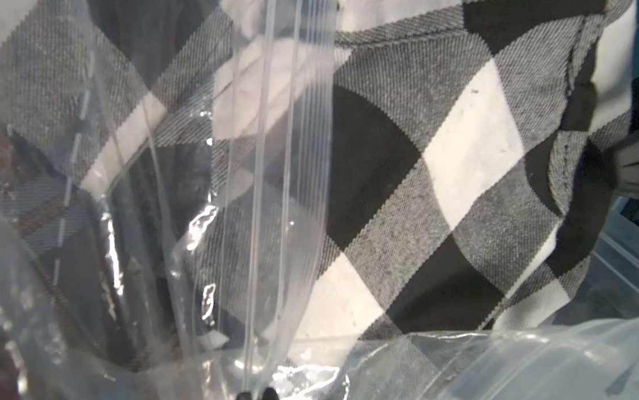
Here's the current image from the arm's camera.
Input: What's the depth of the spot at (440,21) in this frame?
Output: Looks like 5 inches.
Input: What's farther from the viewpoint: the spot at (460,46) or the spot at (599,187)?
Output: That would be the spot at (599,187).
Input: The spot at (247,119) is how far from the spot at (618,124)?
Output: About 6 inches.
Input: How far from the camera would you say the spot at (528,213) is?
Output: Roughly 7 inches from the viewpoint.
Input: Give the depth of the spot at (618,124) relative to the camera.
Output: About 7 inches.
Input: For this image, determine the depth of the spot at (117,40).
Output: Its depth is about 4 inches.
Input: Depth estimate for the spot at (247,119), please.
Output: About 5 inches.
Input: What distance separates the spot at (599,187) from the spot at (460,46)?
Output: It comes to 4 inches.
